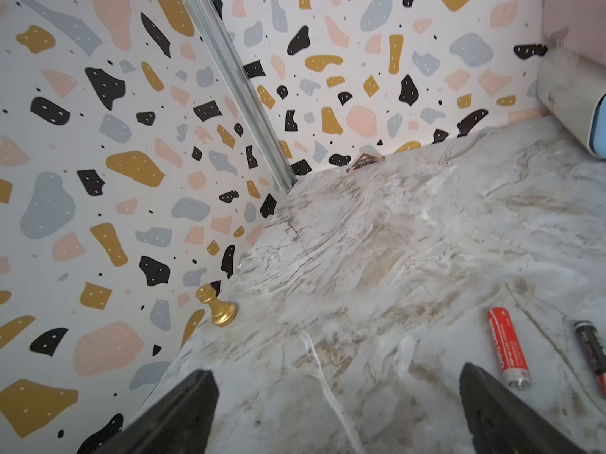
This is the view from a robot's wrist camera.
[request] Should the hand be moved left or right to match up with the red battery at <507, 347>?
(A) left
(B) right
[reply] (B) right
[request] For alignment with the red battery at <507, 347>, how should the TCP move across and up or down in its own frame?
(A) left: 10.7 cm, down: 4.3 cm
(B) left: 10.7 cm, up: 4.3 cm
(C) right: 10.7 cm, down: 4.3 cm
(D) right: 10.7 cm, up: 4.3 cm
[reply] (C) right: 10.7 cm, down: 4.3 cm
